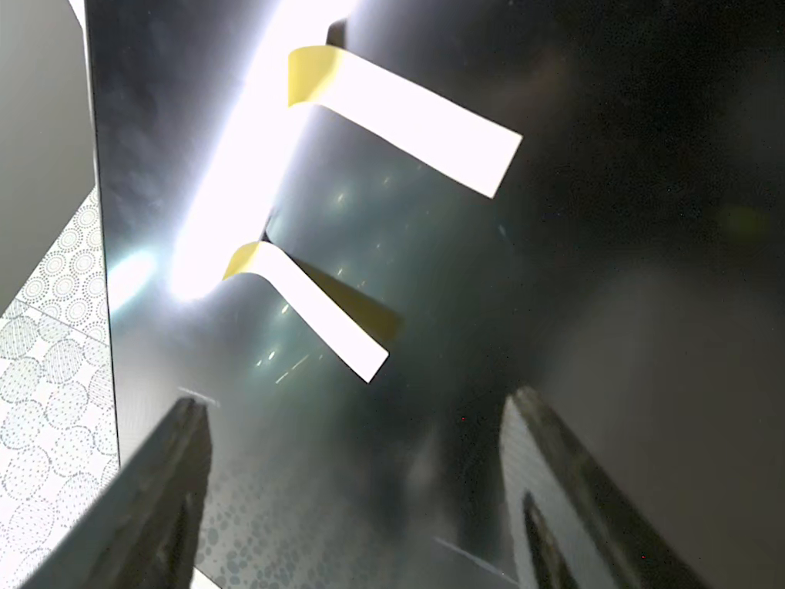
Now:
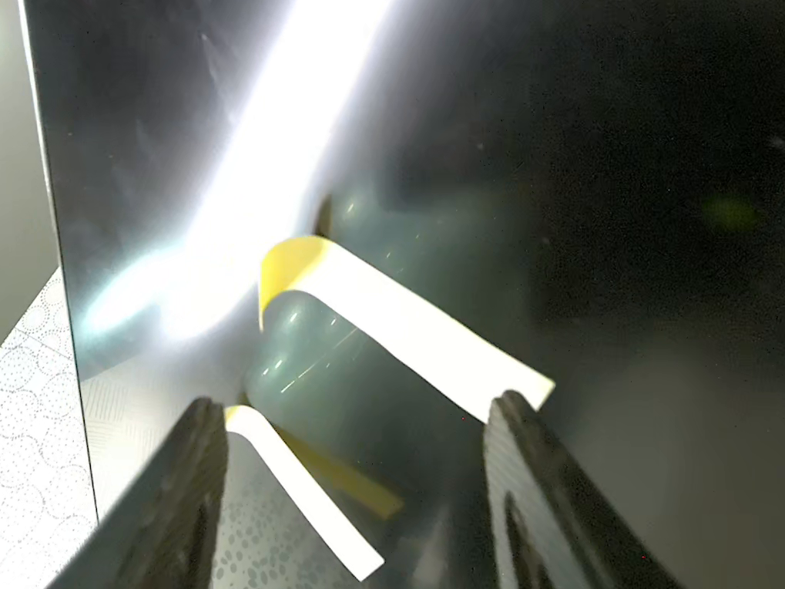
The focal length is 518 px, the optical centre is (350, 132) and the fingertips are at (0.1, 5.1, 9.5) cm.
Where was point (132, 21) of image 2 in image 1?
out of view
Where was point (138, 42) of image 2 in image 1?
out of view
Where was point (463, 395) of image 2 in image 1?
[459, 175]
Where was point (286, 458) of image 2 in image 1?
[303, 284]
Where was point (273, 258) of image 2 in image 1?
[293, 64]
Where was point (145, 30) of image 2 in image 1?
out of view
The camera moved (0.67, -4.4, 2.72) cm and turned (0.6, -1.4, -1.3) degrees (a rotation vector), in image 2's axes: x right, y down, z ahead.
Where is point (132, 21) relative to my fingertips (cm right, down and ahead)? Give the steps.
Match in image 1: out of view, so can't triangulate
Estimated depth ≈ 12.3 cm
Right of the camera = (x - centre x) × depth / focal length = (132 - 350) × 12.3 / 518 = -5.2 cm
Down from the camera = (y - centre y) × depth / focal length = (21 - 132) × 12.3 / 518 = -2.6 cm
From the fingertips = (right, down, depth) - fingertips = (-5.2, -2.6, 12.3) - (0.1, 5.1, 9.5) = (-5.3, -7.7, 2.8) cm
Between the fingers? no
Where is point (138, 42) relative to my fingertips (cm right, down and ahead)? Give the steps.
Match in image 1: out of view, so can't triangulate
Estimated depth ≈ 12.5 cm
Right of the camera ≈ -5.1 cm
Down from the camera ≈ -2.0 cm
From the fingertips = (right, down, depth) - fingertips = (-5.1, -2.0, 12.5) - (0.1, 5.1, 9.5) = (-5.2, -7.1, 3.0) cm
Between the fingers? no
